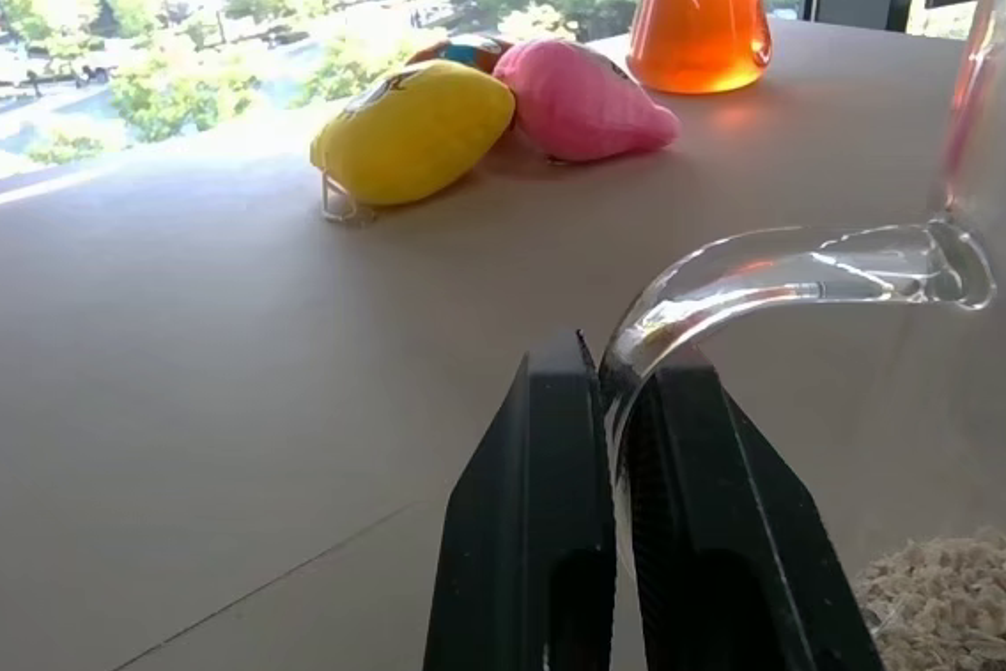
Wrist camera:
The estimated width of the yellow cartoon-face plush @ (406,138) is 60 mm.
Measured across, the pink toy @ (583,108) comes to 84 mm.
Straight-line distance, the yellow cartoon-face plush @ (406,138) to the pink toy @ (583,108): 96 mm.
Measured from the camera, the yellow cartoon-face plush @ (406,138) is 327 mm away.
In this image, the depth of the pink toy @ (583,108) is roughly 364 mm.
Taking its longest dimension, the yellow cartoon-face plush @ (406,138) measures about 87 mm.
